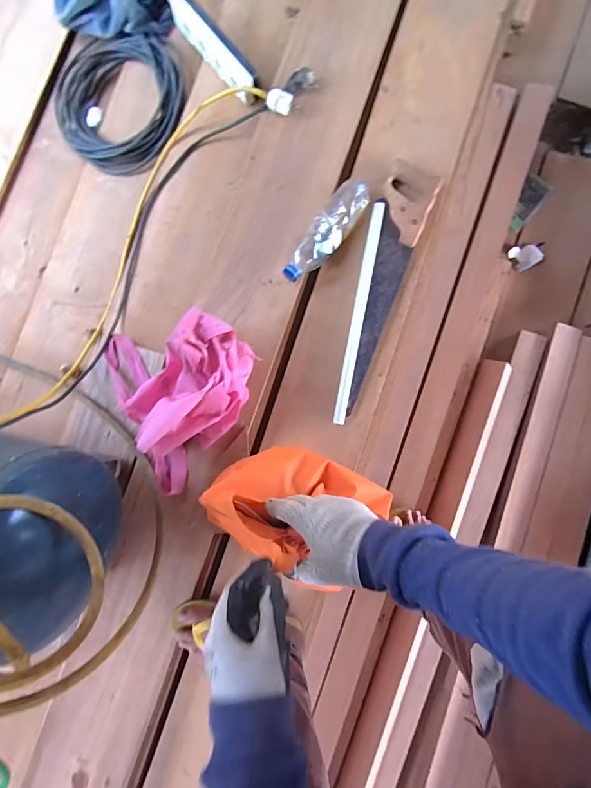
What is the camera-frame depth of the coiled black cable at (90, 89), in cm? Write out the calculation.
Edges: (122, 36), (121, 176)
Actual size parallel to the image plane ≈ 30.8 cm
Apparent size = √((122 − 121)² + (176 − 36)²) = 140 px
Focal length ≈ 410 px
Distance from the camera = focal length × actual size ÷ apparent size = 410 × 30.8 ÷ 140 = 90.2 cm
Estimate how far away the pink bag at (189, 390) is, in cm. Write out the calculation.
Edges: (119, 335), (174, 495)
Actual size parallel to the image plane ≈ 30.5 cm
Apparent size = √((174 − 119)² + (495 − 335)²) = 169 px
Distance from the camera = focal length × actual size ÷ apparent size = 410 × 30.5 ÷ 169 = 74.0 cm
